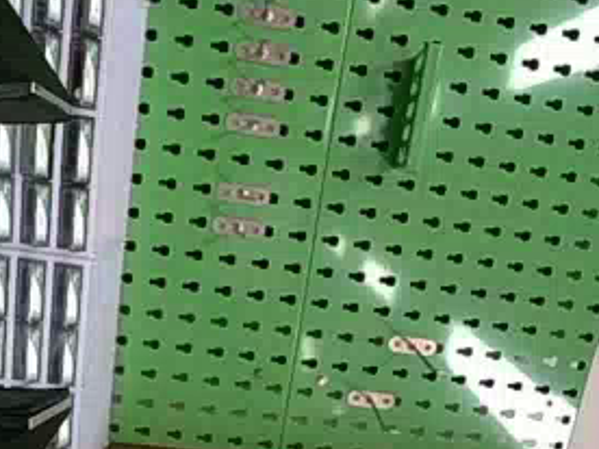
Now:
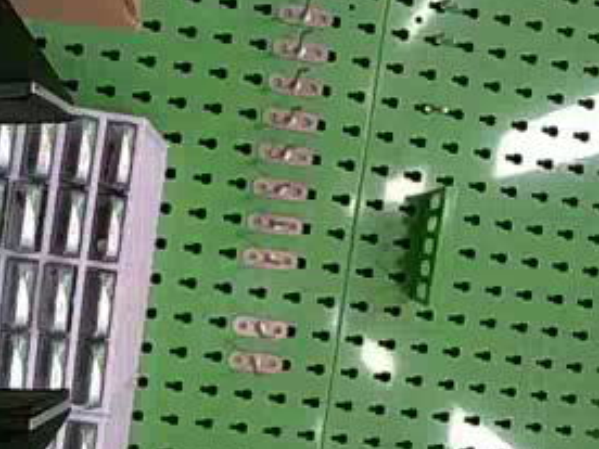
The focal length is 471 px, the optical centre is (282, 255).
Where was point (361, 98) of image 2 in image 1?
out of view
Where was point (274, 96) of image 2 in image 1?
out of view
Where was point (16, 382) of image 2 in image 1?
[3, 226]
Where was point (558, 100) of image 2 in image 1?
out of view
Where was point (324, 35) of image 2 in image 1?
out of view
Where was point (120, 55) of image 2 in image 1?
out of view
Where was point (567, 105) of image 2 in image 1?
out of view
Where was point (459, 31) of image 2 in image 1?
out of view
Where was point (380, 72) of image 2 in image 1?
out of view
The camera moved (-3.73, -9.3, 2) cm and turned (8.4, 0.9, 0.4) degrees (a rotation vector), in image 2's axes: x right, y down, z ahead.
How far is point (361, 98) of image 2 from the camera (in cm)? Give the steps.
Match in image 1: out of view, so can't triangulate
Depth by eye ≈ 70.4 cm
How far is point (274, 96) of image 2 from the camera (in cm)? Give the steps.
Match in image 1: out of view, so can't triangulate
Depth by eye ≈ 68.8 cm
